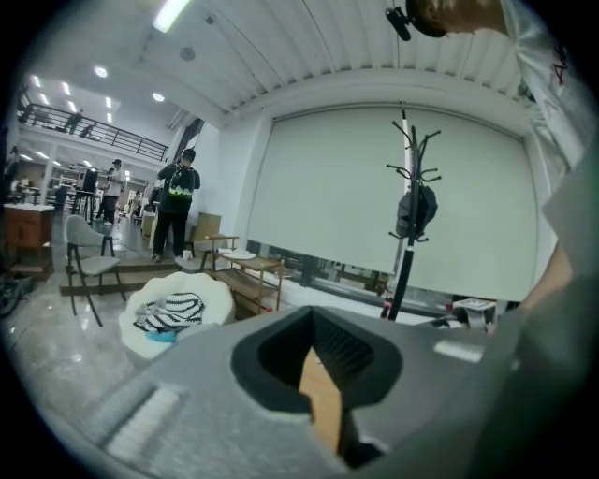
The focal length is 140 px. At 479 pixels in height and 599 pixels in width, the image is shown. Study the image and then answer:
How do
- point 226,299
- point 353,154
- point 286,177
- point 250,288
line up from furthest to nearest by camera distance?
point 286,177, point 353,154, point 250,288, point 226,299

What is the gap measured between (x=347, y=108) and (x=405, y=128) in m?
0.741

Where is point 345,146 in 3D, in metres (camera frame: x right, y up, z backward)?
(0.439, 0.980, -1.362)

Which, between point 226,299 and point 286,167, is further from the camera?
point 286,167

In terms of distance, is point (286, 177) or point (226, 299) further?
point (286, 177)

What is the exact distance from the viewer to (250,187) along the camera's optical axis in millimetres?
1746

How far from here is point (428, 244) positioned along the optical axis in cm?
102.0

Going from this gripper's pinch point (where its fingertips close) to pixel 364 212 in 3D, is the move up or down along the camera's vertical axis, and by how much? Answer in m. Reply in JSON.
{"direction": "up", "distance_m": 0.275}

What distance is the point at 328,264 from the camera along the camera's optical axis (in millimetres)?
1644

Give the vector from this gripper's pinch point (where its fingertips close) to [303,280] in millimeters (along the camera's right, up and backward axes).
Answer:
(-26, -435, -1422)

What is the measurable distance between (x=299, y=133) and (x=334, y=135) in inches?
18.99

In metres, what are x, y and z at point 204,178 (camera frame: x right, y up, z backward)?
(-1.796, 1.038, -2.112)

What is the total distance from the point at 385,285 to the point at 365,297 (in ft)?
0.976

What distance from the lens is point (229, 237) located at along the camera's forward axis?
1389 mm

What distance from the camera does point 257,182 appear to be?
182.3cm

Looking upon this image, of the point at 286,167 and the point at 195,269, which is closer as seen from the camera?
the point at 195,269

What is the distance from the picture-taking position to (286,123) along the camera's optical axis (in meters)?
1.713

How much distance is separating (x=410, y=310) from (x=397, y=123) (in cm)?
197.3

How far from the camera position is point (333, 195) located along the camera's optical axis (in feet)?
4.574

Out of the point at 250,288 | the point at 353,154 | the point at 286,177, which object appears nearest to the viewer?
the point at 250,288

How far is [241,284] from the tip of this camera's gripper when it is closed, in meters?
1.242

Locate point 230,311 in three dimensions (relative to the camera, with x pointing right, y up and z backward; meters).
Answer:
(-0.509, -0.511, -0.836)

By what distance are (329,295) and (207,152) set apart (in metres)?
3.222

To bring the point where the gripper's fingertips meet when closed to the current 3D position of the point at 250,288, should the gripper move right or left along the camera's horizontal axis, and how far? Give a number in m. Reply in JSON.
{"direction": "left", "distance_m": 0.472}

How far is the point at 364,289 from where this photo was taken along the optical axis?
1544 mm

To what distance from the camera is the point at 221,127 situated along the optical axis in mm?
2090

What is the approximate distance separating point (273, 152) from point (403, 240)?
1891 millimetres
